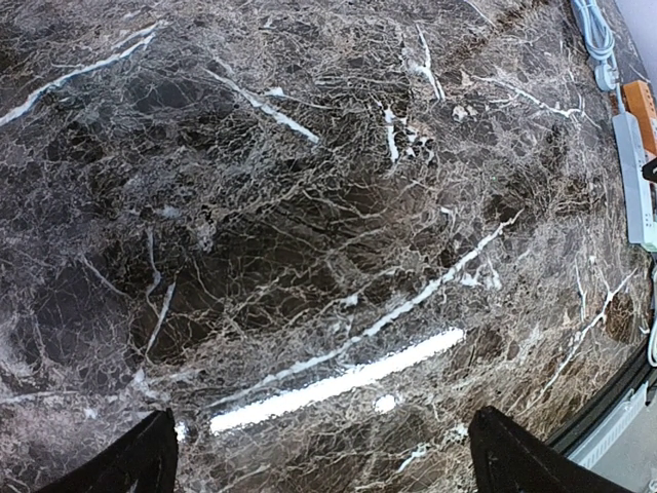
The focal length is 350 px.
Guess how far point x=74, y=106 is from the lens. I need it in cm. 16.9
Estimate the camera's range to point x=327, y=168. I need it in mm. 216
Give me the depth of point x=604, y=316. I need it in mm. 311
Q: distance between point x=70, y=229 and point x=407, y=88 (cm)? 24.3
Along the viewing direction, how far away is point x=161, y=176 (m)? 0.186
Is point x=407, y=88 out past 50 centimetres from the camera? No.
